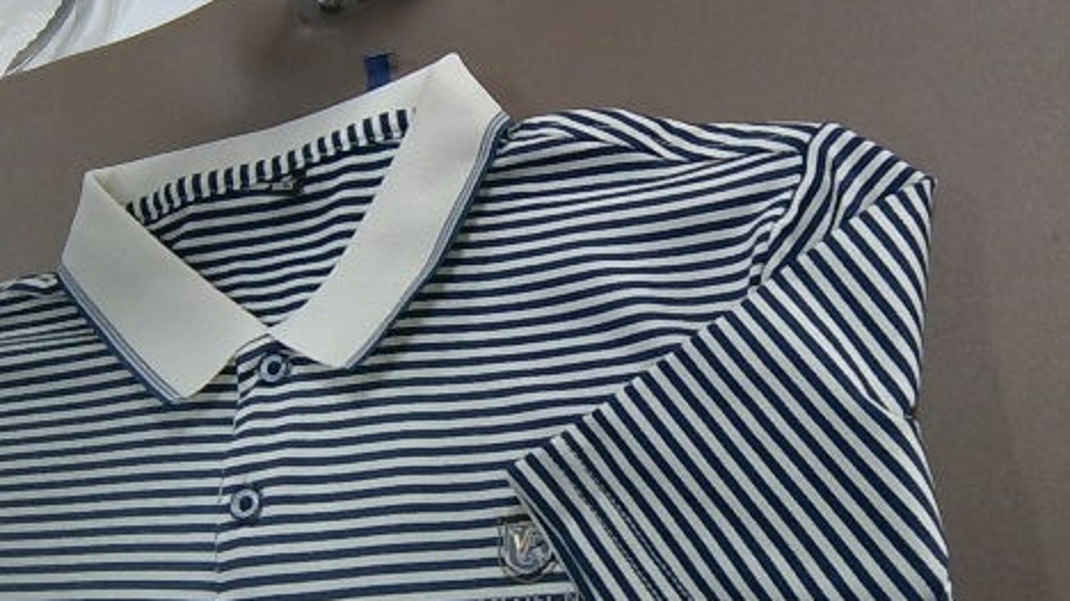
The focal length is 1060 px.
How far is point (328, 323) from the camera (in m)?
0.368
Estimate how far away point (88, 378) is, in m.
0.401
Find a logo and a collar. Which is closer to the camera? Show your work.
Logo: at (524, 551), depth ≈ 32.0 cm
Collar: at (170, 323), depth ≈ 39.1 cm
Compare the depths: 32.0 < 39.1
Closer: logo
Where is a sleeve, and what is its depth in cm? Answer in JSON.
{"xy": [739, 515], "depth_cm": 29.9}
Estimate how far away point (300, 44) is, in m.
0.442
